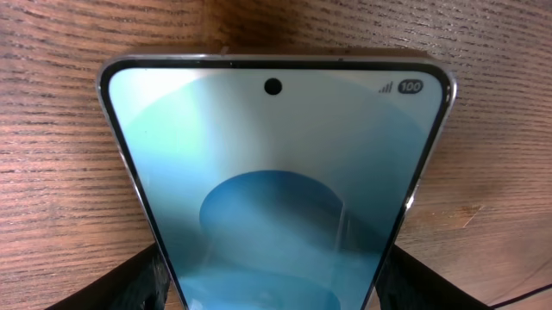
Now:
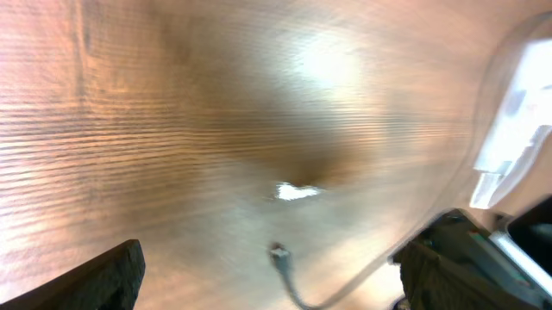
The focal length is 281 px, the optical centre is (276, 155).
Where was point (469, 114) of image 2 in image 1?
out of view
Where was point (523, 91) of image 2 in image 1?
out of view
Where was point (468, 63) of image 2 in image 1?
out of view
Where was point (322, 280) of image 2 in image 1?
out of view
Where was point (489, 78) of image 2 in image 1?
out of view
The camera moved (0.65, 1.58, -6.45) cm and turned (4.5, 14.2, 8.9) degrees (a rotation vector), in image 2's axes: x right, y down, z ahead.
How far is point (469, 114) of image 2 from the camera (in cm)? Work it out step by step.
In image 1: out of view, so can't triangulate
Depth by eye ≈ 33.4 cm
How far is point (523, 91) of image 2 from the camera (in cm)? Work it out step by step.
In image 1: out of view, so can't triangulate
Depth by eye ≈ 38.8 cm
